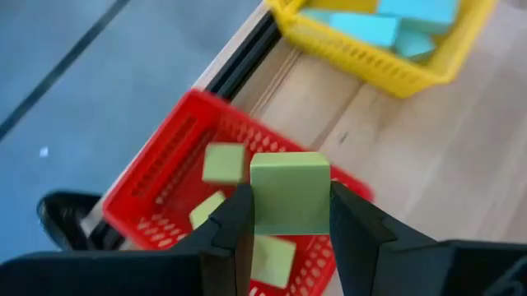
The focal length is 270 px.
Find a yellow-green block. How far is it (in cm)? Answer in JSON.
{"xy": [202, 212], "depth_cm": 20.6}
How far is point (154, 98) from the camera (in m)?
1.290
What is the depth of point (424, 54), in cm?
23.2
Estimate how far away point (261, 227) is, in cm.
10.2
